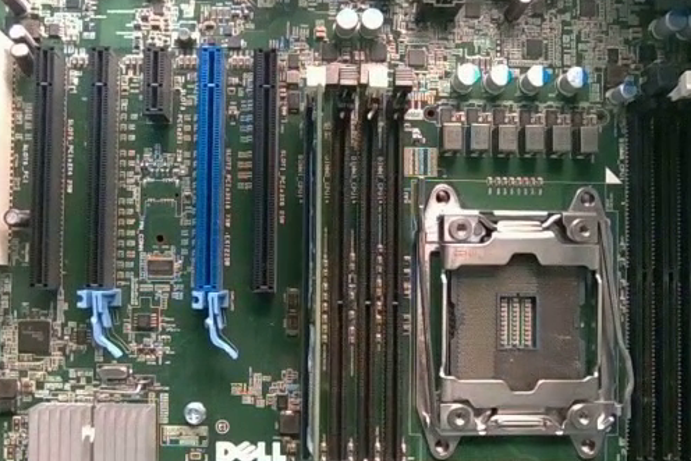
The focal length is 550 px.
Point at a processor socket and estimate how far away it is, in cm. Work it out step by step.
Position in the image: (518, 322)
Edges: (518, 212), (518, 435)
Size in pixels = 435 - 212 = 223 px
True size ≈ 8.4 cm
Distance = focal length * true size / size in pixels = 550 * 8.4 / 223 = 20.7 cm
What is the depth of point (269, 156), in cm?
20.2
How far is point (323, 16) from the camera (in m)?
0.21
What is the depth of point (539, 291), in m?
0.21
